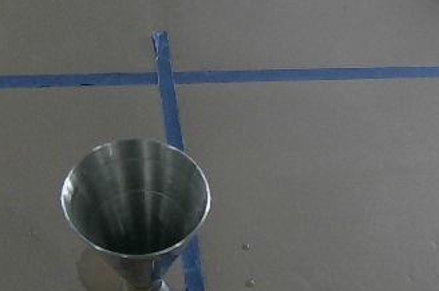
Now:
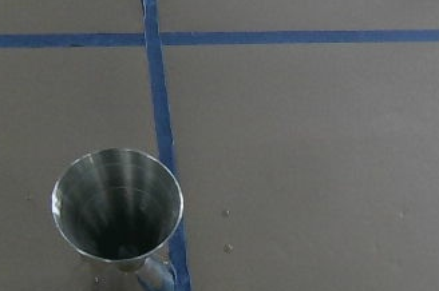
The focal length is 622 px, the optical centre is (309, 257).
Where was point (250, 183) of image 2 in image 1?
[271, 216]
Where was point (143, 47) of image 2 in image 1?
[156, 86]
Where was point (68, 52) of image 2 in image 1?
[77, 91]
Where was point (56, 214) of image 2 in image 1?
[65, 212]
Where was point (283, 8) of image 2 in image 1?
[296, 48]
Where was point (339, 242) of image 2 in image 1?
[369, 274]
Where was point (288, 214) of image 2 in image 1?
[312, 246]
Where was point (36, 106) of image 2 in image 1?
[42, 142]
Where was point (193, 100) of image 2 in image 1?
[207, 135]
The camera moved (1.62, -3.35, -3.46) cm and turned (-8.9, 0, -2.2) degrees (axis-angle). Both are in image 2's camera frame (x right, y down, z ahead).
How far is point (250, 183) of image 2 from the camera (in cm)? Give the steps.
Match in image 1: (271, 216)
Lens distortion: small
With the camera's turn undone = (271, 216) rotated by (8.9, 0, 2.2) degrees = (274, 116)
Parallax in y = 116 − 183 = -67 px
Pixels from centre = 116 − 257 = -141 px
Depth = (focal length × move down − pixels from centre × move ahead) / parallax = (622 × (-3.35) − (-141) × (-3.46)) / (-67) = (-2083.7 − 487.86) / (-67) = -2571.56 / (-67) = 38.4 cm
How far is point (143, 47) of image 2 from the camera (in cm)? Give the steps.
Match in image 1: (156, 86)
Lens distortion: small
With the camera's turn undone = (156, 86) rotated by (8.9, 0, 2.2) degrees = (156, -30)
Parallax in y = -30 − 47 = -77 px
Pixels from centre = -30 − 257 = -287 px
Depth = (focal length × move down − pixels from centre × move ahead) / parallax = (622 × (-3.35) − (-287) × (-3.46)) / (-77) = (-2083.7 − 993.02) / (-77) = -3076.72 / (-77) = 40.0 cm
